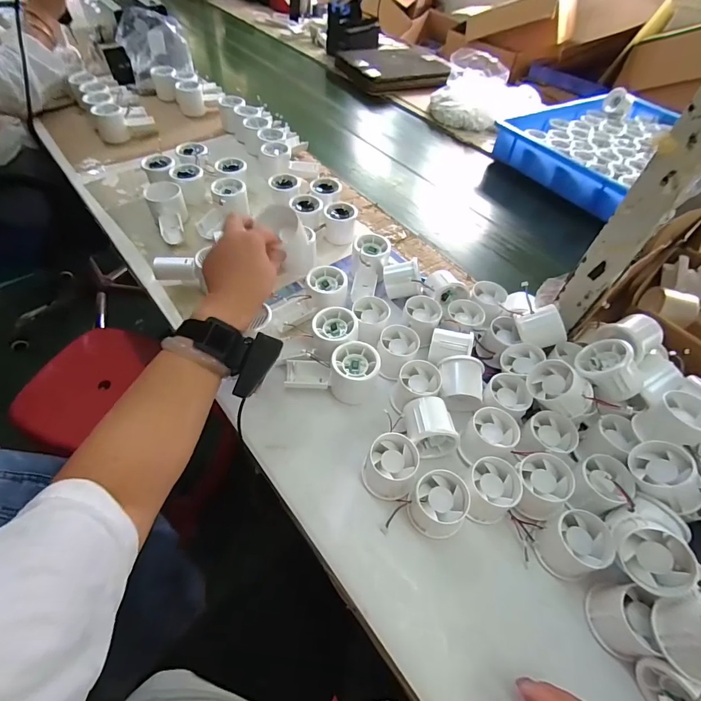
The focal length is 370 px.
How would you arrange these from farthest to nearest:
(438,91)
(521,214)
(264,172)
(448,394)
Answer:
(438,91) > (521,214) > (264,172) > (448,394)

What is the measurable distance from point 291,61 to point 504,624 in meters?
1.682

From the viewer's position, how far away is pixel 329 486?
0.413 meters

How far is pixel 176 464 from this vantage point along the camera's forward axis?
34.6 centimetres

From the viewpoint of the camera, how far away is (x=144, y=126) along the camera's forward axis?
820 millimetres

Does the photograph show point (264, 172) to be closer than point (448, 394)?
No

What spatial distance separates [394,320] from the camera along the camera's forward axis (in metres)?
0.552

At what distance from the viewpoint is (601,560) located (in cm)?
34.6

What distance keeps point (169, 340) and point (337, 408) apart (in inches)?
8.13

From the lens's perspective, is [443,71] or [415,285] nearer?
[415,285]

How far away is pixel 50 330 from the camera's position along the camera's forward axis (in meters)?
1.362

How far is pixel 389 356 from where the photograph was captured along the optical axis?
468 mm

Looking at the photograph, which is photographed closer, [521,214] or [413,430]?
[413,430]

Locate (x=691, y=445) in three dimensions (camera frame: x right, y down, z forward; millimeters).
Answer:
(343, 96, 376)

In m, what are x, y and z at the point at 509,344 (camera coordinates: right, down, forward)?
(0.207, -0.008, 0.487)

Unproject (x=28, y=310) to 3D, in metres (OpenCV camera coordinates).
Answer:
(-1.108, -0.137, 1.287)

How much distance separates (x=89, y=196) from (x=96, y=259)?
2.438ft

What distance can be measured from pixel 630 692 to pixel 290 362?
44.5cm

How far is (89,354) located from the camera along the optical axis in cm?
80.3

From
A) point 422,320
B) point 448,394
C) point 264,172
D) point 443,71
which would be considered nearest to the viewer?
point 448,394

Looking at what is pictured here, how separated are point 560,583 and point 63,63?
1.311 m

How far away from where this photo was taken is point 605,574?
0.360 meters

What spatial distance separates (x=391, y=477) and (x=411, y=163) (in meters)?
0.936
